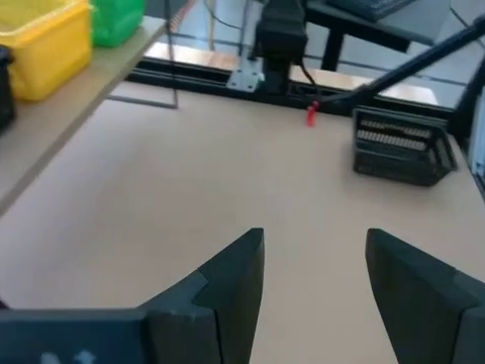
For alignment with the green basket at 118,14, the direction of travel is left.
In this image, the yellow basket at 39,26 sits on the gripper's left.
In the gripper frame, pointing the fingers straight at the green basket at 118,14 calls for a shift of 0.205 metres left and 0.112 metres up.
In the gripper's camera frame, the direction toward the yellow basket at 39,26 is up.
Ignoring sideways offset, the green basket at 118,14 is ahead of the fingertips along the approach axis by 0.320 metres.
